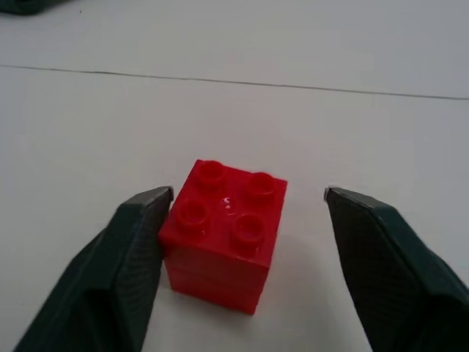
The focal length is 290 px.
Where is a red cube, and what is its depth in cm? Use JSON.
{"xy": [223, 234], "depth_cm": 8.2}
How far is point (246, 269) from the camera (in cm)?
8.0
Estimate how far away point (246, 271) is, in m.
0.081
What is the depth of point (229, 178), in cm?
9.5
